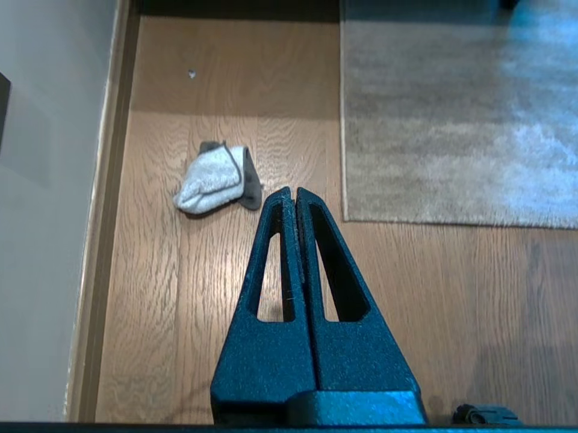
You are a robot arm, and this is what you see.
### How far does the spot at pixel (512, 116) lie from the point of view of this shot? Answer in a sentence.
The range from the camera to the spot at pixel (512, 116) is 0.761 meters.

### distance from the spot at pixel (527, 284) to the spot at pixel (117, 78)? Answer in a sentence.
The actual distance between the spot at pixel (527, 284) and the spot at pixel (117, 78) is close to 0.791 meters.

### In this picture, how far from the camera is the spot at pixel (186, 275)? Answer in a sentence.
The distance between the lens and the spot at pixel (186, 275) is 0.655 meters.

